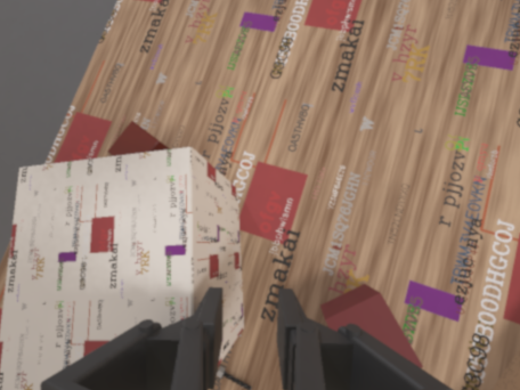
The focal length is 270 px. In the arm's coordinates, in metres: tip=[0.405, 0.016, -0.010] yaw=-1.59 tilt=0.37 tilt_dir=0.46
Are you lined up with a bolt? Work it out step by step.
Bolt: at (233, 379)
Going straight down, the gripper lands at: (270, 285)
Error right in the picture ~ -0.026 m
Error up in the picture ~ -0.065 m
Picture right, in the arm's axes = (cos(yaw), sin(yaw)) = (cos(-1.59), sin(-1.59)) = (-0.019, -1.000)
Picture up, in the arm's axes = (-sin(yaw), cos(yaw)) = (1.000, -0.019)
Move = error right * picture right + error up * picture up = -0.026 * (-0.019, -1.000) + (-0.065) * (1.000, -0.019) = (-0.065, 0.027) m
New position = tip + move = (0.405, 0.016) + (-0.065, 0.027) = (0.340, 0.043) m
Distance to move = sqrt((-0.065)**2 + 0.027**2) = 0.070 m
Lined up (within 0.02 m)? 0.070 >= 0.02, so no
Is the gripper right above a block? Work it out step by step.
Block: at (370, 318)
Going straight down, the gripper lands at: (270, 285)
Error right in the picture ~ 0.061 m
Error up in the picture ~ -0.010 m
Picture right, in the arm's axes = (cos(yaw), sin(yaw)) = (cos(-1.59), sin(-1.59)) = (-0.019, -1.000)
Picture up, in the arm's axes = (-sin(yaw), cos(yaw)) = (1.000, -0.019)
Move = error right * picture right + error up * picture up = 0.061 * (-0.019, -1.000) + (-0.010) * (1.000, -0.019) = (-0.011, -0.061) m
New position = tip + move = (0.405, 0.016) + (-0.011, -0.061) = (0.394, -0.045) m
Distance to move = sqrt((-0.011)**2 + (-0.061)**2) = 0.062 m
Lined up (within 0.02 m)? 0.062 >= 0.02, so no
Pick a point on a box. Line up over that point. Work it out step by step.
Box: at (113, 258)
Going straight down, the gripper lands at: (270, 285)
Error right in the picture ~ -0.062 m
Error up in the picture ~ 0.023 m
Picture right, in the arm's axes = (cos(yaw), sin(yaw)) = (cos(-1.59), sin(-1.59)) = (-0.019, -1.000)
Picture up, in the arm's axes = (-sin(yaw), cos(yaw)) = (1.000, -0.019)
Move = error right * picture right + error up * picture up = -0.062 * (-0.019, -1.000) + 0.023 * (1.000, -0.019) = (0.024, 0.062) m
New position = tip + move = (0.405, 0.016) + (0.024, 0.062) = (0.429, 0.078) m
Distance to move = sqrt(0.024**2 + 0.062**2) = 0.066 m
Lined up before the move (within 0.02 m)? 0.066 >= 0.02, so no
